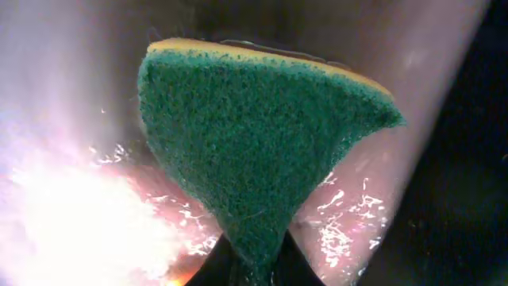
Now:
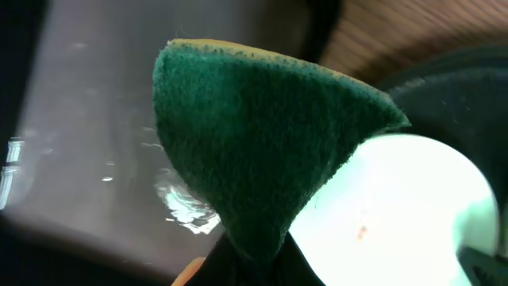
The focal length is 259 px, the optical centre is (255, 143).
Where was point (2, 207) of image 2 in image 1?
out of view
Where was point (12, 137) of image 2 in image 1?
out of view
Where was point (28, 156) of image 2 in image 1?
out of view
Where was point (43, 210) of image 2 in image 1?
out of view
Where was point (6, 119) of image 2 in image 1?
out of view
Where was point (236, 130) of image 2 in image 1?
moved
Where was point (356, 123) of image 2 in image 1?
on the gripper
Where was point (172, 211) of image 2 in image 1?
out of view
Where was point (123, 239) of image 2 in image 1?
out of view
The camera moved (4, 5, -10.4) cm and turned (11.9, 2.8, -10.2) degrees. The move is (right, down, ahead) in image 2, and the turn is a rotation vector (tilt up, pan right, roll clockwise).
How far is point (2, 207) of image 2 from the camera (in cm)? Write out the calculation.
Match in image 1: out of view, so can't triangulate
Estimated depth ≈ 20.0 cm
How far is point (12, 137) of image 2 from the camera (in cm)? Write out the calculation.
Match in image 1: out of view, so can't triangulate
Estimated depth ≈ 18.7 cm
